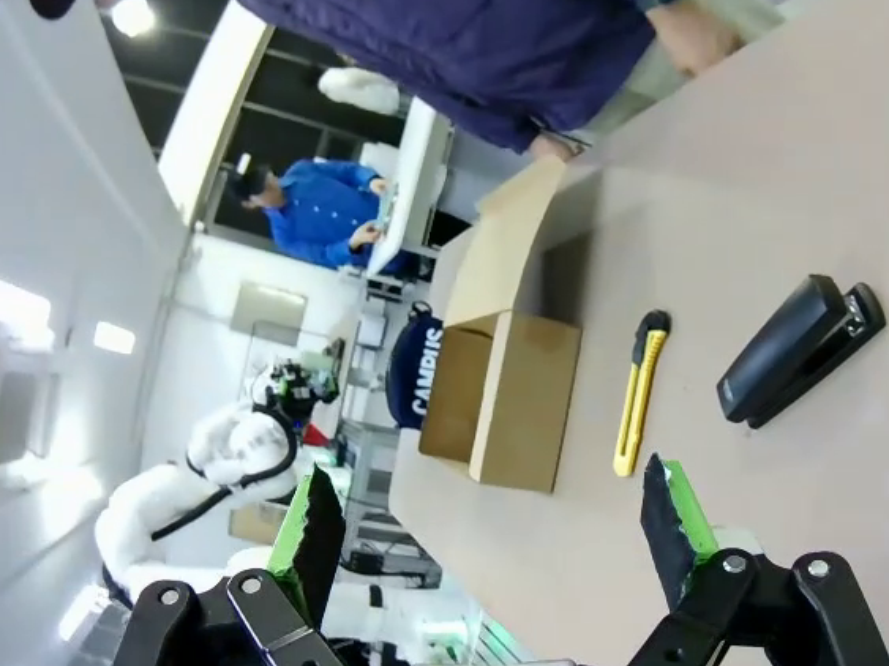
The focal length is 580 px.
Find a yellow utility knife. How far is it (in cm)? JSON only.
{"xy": [654, 327], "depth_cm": 48.4}
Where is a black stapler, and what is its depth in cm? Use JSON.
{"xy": [821, 325], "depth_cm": 27.6}
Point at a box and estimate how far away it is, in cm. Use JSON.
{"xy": [496, 420], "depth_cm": 57.0}
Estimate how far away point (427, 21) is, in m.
0.631
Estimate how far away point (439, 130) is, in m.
2.028
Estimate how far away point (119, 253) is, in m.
3.712
